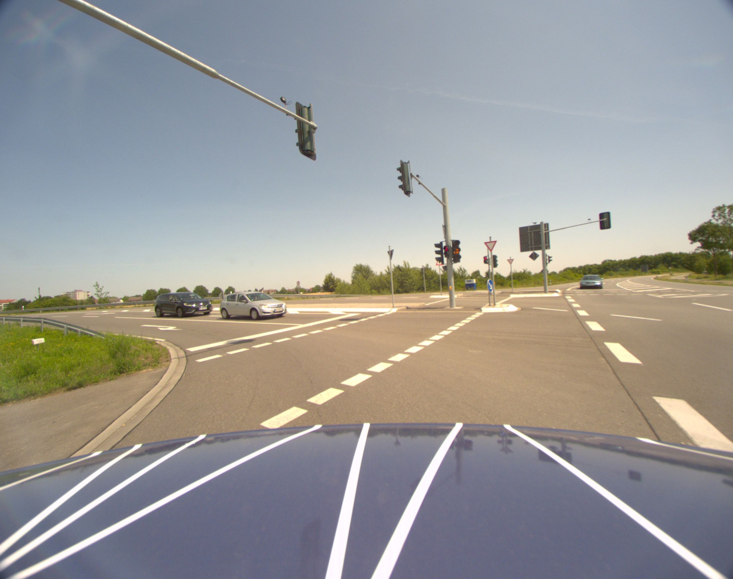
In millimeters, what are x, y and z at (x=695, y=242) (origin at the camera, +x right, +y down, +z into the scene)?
(63549, -9129, 52433)

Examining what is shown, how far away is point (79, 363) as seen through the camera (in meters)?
7.07

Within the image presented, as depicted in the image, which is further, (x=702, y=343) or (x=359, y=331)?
(x=359, y=331)

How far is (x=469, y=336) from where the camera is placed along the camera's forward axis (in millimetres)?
7913

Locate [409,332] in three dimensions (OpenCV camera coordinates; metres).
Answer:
(1.44, 1.43, 9.17)

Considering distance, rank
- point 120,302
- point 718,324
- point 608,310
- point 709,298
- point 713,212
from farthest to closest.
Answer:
1. point 713,212
2. point 120,302
3. point 709,298
4. point 608,310
5. point 718,324

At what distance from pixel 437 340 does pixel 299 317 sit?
8.99 meters

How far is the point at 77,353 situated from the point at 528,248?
2845 cm

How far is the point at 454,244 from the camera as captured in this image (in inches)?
529

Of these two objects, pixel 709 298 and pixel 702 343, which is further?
pixel 709 298

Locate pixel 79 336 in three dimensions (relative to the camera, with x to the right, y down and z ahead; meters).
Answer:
(-11.83, 1.96, 11.37)

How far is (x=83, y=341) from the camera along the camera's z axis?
1014 centimetres

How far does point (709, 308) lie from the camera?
11.6 m

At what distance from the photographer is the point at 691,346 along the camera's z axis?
19.6 feet

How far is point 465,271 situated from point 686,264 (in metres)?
71.2

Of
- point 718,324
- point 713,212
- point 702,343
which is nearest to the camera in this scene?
point 702,343

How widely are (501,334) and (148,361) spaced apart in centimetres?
964

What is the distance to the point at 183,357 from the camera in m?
7.26

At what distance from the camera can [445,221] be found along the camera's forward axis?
44.3ft

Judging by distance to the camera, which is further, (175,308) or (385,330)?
(175,308)

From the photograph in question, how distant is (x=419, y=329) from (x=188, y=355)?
6979 millimetres

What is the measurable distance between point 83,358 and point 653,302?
79.6 feet

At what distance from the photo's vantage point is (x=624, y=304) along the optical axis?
14.4 m
